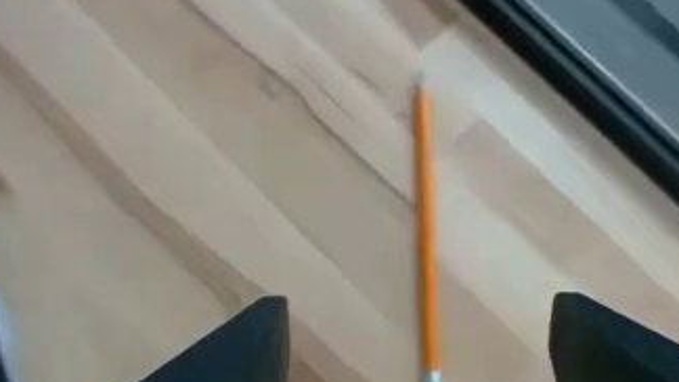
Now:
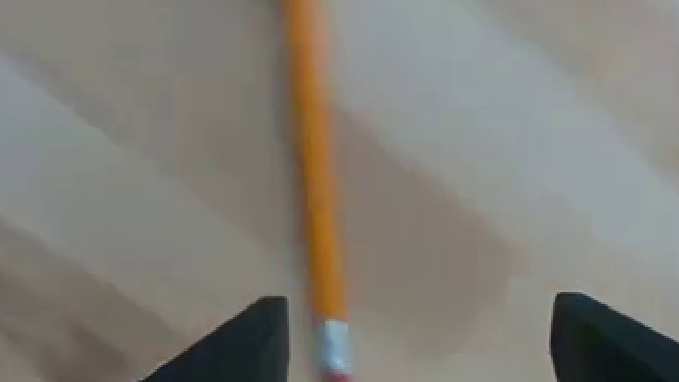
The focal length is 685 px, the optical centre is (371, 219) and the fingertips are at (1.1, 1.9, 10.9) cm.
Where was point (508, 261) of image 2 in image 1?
[532, 360]
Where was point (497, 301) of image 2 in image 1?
[527, 378]
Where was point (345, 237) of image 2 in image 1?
[443, 326]
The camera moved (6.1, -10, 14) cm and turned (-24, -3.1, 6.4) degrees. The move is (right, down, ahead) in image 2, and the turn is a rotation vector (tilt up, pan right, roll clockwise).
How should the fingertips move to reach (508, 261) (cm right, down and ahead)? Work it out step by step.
Same point in image 1: (532, 360)
Lens distortion: small
With the camera's turn undone = (532, 360) rotated by (24, 3.1, -6.4) degrees = (572, 48)
Shift in y = 48 - 261 = -213 px
Pixels from centre = 48 - 219 = -171 px
Depth = (focal length × move down - pixels from centre × move ahead) / shift = (685 × (-10) - (-171) × 14) / (-213) = (-6850 - (-2394)) / (-213) = -4456 / (-213) = 20.9 cm
Right of the camera = (x - centre x) × depth / focal length = (508 - 371) × 20.9 / 685 = 4.2 cm
Down from the camera = (y - centre y) × depth / focal length = (261 - 219) × 20.9 / 685 = 1.3 cm
Offset = (right, down, depth) - fingertips = (4.2, 1.3, 20.9) - (1.1, 1.9, 10.9) = (3.1, -0.6, 10.0) cm
Between the fingers? no
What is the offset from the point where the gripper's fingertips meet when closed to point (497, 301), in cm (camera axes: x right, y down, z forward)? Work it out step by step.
Same point in image 1: (527, 378)
Lens distortion: small
With the camera's turn undone = (527, 378) rotated by (24, 3.1, -6.4) degrees = (567, 66)
Shift in y = 66 - 301 = -235 px
Pixels from centre = 66 - 219 = -153 px
Depth = (focal length × move down - pixels from centre × move ahead) / shift = (685 × (-10) - (-153) × 14) / (-235) = (-6850 - (-2142)) / (-235) = -4708 / (-235) = 20.0 cm
Right of the camera = (x - centre x) × depth / focal length = (497 - 371) × 20.0 / 685 = 3.7 cm
Down from the camera = (y - centre y) × depth / focal length = (301 - 219) × 20.0 / 685 = 2.4 cm
Offset = (right, down, depth) - fingertips = (3.7, 2.4, 20.0) - (1.1, 1.9, 10.9) = (2.6, 0.5, 9.1) cm
Between the fingers? no
